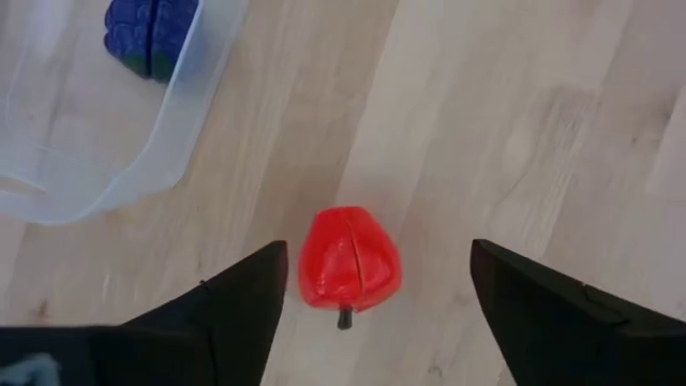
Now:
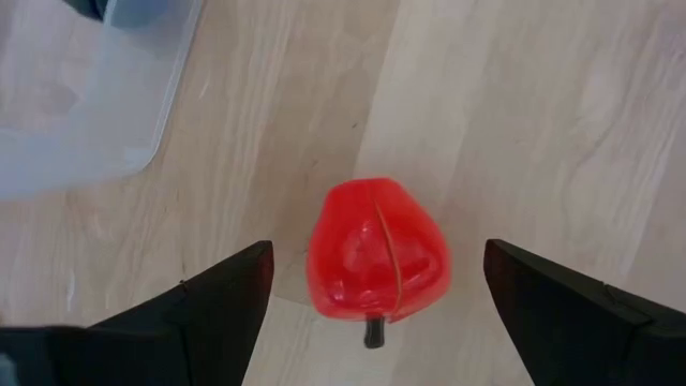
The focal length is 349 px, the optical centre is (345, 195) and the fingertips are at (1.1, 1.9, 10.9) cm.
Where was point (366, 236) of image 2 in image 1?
[341, 249]
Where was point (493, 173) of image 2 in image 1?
[440, 201]
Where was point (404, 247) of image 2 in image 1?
[367, 257]
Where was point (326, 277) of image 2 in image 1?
[312, 277]
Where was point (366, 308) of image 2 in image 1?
[339, 300]
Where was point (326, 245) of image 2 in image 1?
[312, 254]
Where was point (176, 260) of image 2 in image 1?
[194, 259]
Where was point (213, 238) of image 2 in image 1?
[225, 242]
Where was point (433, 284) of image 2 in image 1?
[387, 285]
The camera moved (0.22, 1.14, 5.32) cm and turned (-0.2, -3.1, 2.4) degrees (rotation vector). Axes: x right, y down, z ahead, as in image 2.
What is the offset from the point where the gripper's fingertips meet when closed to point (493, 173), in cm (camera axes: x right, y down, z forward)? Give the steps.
In image 1: (440, 201)
Lens distortion: small
Corrected for the turn = (440, 201) rotated by (0.2, 3.1, -2.4) degrees = (461, 195)
Disparity in x = 461 - 493 = -32 px
Pixels from centre = 461 - 345 = 116 px
Depth = (focal length * move right - pixels from centre * move ahead) / disparity = (349 * 0.22 - 116 * 5.32) / (-32) = (76.78 - 617.12) / (-32) = -540.34 / (-32) = 16.9 cm
Right of the camera = (x - centre x) * depth / focal length = (493 - 345) * 16.9 / 349 = 7.2 cm
Down from the camera = (y - centre y) * depth / focal length = (173 - 195) * 16.9 / 349 = -1.1 cm
Offset = (right, down, depth) - fingertips = (7.2, -1.1, 16.9) - (1.1, 1.9, 10.9) = (6.1, -3.0, 6.0) cm
Would closing now pinch that exact spot? no
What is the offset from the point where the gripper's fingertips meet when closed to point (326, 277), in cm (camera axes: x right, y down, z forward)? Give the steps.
In image 1: (312, 277)
Lens distortion: small
Corrected for the turn = (312, 277) rotated by (0.2, 3.1, -2.4) degrees = (334, 276)
Disparity in x = 334 - 326 = 8 px, too small to triangulate
Estimated depth: about 12.0 cm
Right of the camera = (x - centre x) * depth / focal length = (326 - 345) * 12.0 / 349 = -0.7 cm
Down from the camera = (y - centre y) * depth / focal length = (277 - 195) * 12.0 / 349 = 2.8 cm
Offset = (right, down, depth) - fingertips = (-0.7, 2.8, 12.0) - (1.1, 1.9, 10.9) = (-1.8, 0.9, 1.1) cm
Would closing now pinch that exact spot? maybe
